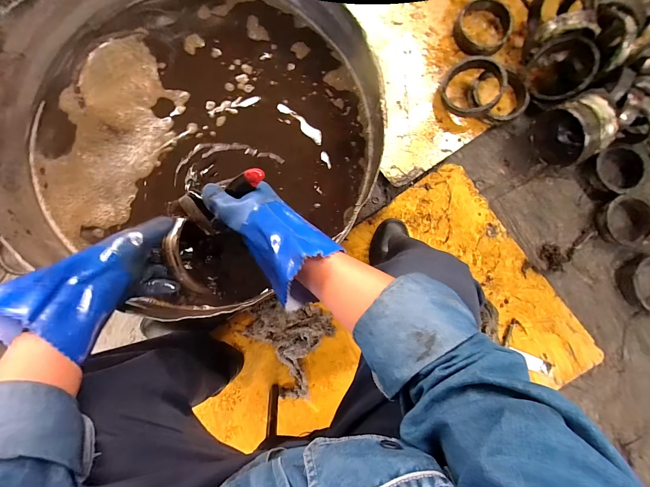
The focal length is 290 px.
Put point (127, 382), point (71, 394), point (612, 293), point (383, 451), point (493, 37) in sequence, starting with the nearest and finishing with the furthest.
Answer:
point (383, 451) < point (71, 394) < point (127, 382) < point (612, 293) < point (493, 37)

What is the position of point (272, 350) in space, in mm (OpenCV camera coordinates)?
(-132, 271, 742)

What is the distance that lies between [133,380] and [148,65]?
1.570ft

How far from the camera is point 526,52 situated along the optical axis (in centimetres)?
74.5

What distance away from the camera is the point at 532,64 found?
0.761 metres

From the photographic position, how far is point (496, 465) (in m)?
0.165

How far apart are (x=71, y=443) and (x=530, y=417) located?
35.9cm

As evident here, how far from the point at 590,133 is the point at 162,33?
86.5 cm

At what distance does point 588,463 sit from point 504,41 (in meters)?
0.951

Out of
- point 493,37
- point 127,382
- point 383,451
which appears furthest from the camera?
point 493,37

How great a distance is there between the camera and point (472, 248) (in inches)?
29.02

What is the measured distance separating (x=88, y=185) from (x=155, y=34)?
270 mm

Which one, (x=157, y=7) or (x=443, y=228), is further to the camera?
(x=443, y=228)

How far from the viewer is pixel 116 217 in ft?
1.528

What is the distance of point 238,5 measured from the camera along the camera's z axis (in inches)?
19.33

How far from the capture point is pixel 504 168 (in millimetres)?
756

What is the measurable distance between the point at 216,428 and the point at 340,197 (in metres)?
0.663

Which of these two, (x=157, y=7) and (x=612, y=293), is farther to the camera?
(x=612, y=293)

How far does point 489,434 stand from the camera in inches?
6.79

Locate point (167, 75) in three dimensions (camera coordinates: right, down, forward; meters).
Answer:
(-0.258, -0.276, 0.479)

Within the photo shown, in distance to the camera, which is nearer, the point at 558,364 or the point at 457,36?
the point at 558,364

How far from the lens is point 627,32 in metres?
0.662

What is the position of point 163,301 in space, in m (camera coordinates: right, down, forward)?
(-0.256, 0.092, 0.463)
